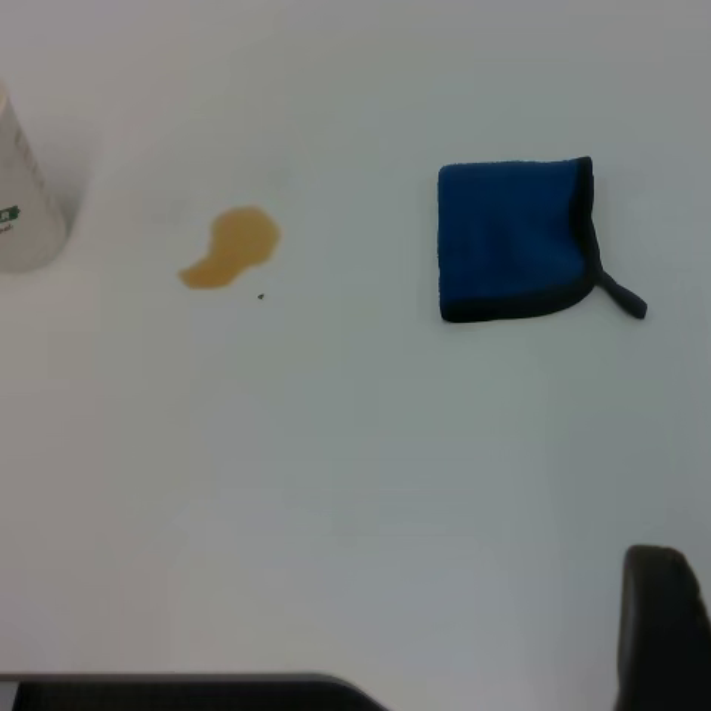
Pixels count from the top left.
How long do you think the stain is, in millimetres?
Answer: 76 mm.
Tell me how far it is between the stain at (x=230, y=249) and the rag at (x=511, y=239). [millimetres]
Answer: 193 mm.
